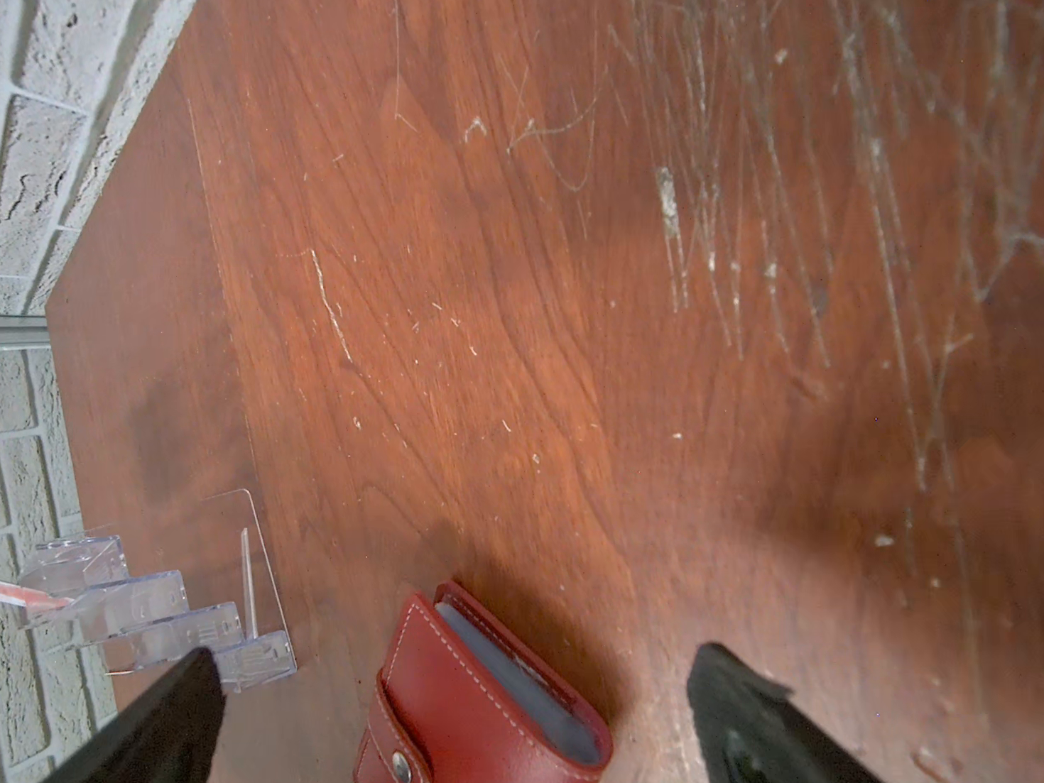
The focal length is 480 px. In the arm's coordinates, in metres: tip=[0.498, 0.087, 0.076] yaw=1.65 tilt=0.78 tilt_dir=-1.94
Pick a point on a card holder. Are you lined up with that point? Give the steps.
Card holder: pixel (484, 749)
Going straight down, the gripper lands at: (592, 554)
Gap right in the picture ≈ -0.019 m
Gap up in the picture ≈ -0.055 m
Picture right, in the arm's axes = (cos(yaw), sin(yaw)) = (cos(1.65), sin(1.65)) = (-0.079, 0.997)
Picture up, in the arm's axes = (-sin(yaw), cos(yaw)) = (-0.997, -0.079)
Move = gap right × picture right + gap up × picture up = -0.019 × (-0.079, 0.997) + (-0.055) × (-0.997, -0.079) = (0.056, -0.015) m
Target = tip + move = (0.498, 0.087) + (0.056, -0.015) = (0.554, 0.072) m
Length of the move = √(0.056² + (-0.015)²) = 0.058 m
Lined up (within 0.02 m)? 0.058 ≥ 0.02, so no
